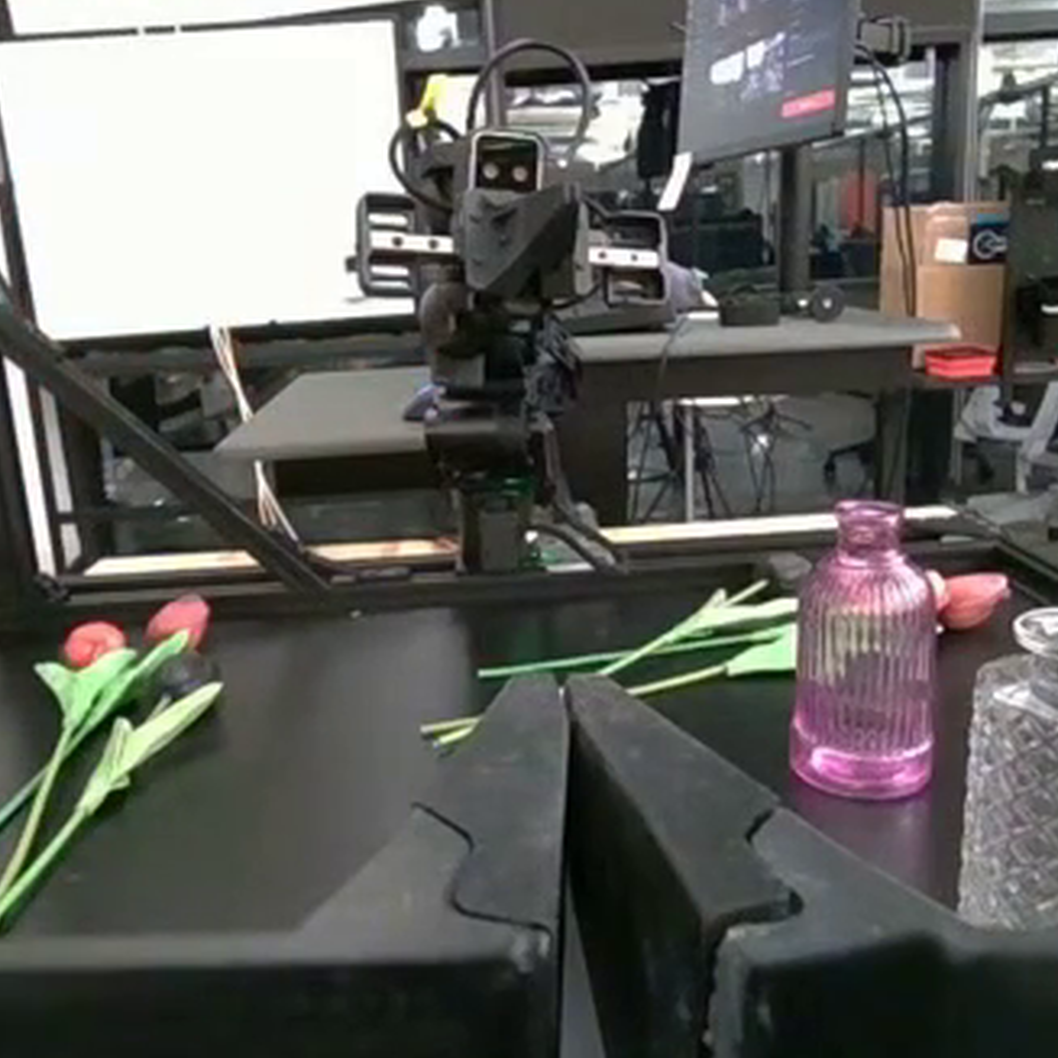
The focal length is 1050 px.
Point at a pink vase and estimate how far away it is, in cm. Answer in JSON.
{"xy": [865, 600], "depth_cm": 45.2}
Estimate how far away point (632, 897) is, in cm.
7.6
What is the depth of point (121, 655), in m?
0.597
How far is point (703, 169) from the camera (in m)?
1.419
